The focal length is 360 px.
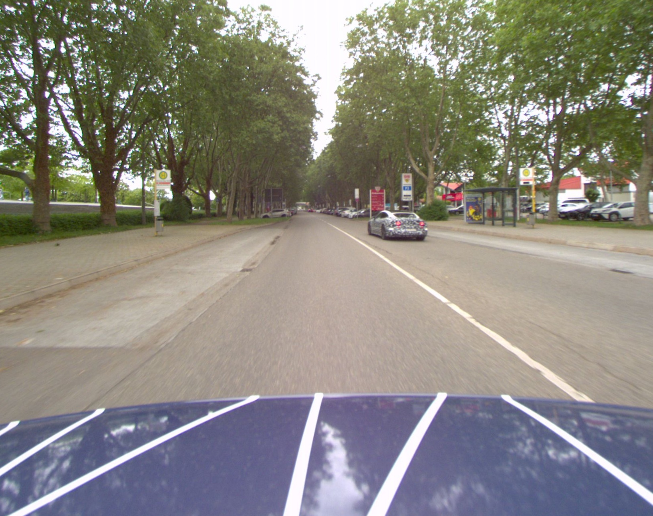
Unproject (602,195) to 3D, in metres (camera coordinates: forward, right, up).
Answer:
(57.35, 43.20, 9.98)

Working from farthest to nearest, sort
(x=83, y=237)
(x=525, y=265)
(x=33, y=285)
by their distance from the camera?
(x=83, y=237)
(x=525, y=265)
(x=33, y=285)

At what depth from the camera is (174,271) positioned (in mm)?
10126

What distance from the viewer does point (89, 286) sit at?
816 centimetres

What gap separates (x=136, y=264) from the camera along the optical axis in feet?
34.0

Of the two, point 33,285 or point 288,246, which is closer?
point 33,285

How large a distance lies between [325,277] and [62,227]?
783 inches

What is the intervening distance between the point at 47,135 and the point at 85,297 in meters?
15.9

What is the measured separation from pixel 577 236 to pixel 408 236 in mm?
6876

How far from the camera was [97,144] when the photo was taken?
24291 millimetres

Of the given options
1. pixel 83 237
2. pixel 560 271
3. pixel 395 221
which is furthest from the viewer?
pixel 83 237

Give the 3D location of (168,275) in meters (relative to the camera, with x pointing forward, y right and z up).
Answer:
(9.65, -4.18, -0.41)

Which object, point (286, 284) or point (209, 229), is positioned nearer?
point (286, 284)

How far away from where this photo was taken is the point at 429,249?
1290 cm

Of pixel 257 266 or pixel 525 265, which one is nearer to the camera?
pixel 525 265

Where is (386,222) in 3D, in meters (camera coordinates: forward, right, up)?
(16.57, 2.69, 1.67)

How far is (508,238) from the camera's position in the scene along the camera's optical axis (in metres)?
17.3

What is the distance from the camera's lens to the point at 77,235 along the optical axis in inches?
779

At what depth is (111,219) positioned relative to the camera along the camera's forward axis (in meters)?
25.1

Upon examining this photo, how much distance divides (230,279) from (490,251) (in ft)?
29.2

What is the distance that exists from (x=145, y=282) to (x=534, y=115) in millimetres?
32536

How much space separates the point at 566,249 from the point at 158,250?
47.8 ft

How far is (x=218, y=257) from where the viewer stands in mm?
12913
